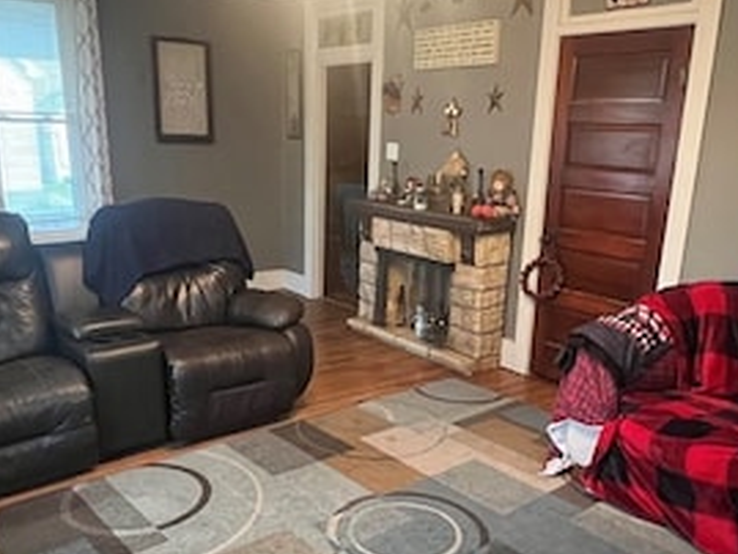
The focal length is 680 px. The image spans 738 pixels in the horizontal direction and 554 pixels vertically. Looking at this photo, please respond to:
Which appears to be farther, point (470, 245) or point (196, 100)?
point (196, 100)

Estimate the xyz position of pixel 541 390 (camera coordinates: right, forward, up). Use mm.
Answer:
(978, 3736, -661)

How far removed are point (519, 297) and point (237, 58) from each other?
9.66ft

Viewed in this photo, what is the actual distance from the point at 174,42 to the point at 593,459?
13.5 ft

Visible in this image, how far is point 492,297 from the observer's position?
4.01m

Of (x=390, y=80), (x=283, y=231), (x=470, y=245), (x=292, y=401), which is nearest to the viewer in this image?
(x=292, y=401)

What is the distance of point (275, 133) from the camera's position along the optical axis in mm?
5697

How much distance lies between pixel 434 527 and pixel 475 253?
1.90 metres

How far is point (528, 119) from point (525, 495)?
2.14 m

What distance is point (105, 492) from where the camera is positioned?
2.56 meters

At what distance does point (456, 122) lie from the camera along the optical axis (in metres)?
4.24

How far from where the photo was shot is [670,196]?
3.23 meters

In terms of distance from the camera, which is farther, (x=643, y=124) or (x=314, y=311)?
(x=314, y=311)

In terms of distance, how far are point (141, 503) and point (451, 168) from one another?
2669 millimetres

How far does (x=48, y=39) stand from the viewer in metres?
4.64

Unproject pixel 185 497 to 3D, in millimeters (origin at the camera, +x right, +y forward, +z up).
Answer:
(-697, 2531, -857)

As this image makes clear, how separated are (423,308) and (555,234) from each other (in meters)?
1.06

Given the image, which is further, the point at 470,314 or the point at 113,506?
the point at 470,314

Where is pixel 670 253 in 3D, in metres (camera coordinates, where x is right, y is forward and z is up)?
(1.45, 3.24, 0.09)

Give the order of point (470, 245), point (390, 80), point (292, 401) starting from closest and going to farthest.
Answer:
point (292, 401) < point (470, 245) < point (390, 80)

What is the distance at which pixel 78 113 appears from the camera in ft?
15.5

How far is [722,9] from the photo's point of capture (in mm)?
2995

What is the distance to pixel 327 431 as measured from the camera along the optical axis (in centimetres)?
312
